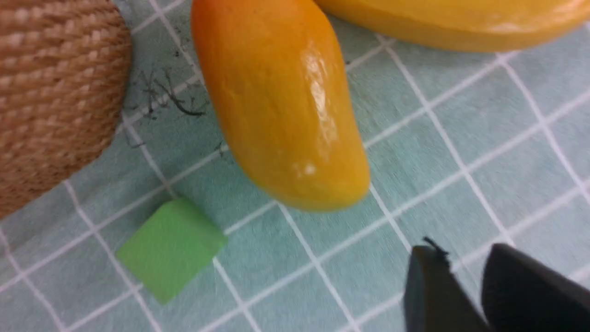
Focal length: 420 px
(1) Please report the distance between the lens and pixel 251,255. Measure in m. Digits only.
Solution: 0.245
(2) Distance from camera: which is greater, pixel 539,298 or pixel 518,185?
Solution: pixel 518,185
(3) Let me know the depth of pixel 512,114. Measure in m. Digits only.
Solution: 0.246
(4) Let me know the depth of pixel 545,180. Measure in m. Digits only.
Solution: 0.244
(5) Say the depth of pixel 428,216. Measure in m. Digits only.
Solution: 0.244
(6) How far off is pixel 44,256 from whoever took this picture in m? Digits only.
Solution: 0.247
